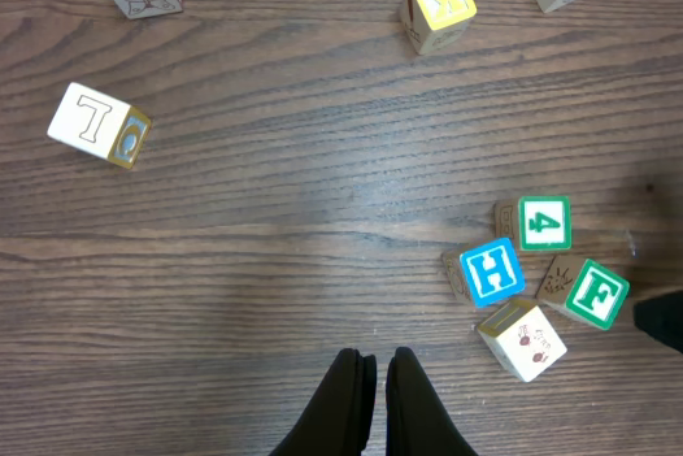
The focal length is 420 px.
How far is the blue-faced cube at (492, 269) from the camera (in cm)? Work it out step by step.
Actual size: about 3.9 cm
Edges: (451, 284), (518, 261)
Size in pixels = sqrt((518 - 451)^2 + (284 - 261)^2) = 71 px
Distance from the camera = focal length * actual size / size in pixels = 420 * 3.9 / 71 = 23.1 cm
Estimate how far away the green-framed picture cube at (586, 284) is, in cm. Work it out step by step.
Actual size: about 3.2 cm
Edges: (570, 316), (597, 264)
Size in pixels = sqrt((597 - 570)^2 + (316 - 264)^2) = 59 px
Distance from the camera = focal length * actual size / size in pixels = 420 * 3.2 / 59 = 22.8 cm
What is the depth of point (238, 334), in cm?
23.6
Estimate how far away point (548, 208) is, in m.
0.229
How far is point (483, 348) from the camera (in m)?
0.252
